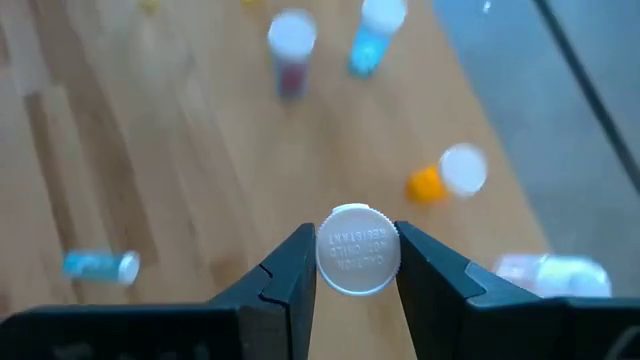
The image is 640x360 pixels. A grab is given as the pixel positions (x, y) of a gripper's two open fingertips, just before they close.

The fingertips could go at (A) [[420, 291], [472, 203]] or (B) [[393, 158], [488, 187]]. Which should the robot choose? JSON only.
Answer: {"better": "B", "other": "slips"}

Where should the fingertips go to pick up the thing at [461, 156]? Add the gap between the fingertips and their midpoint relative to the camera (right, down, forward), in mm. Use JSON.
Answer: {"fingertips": [[424, 146], [455, 216]], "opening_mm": 49, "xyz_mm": [72, 0, 206]}

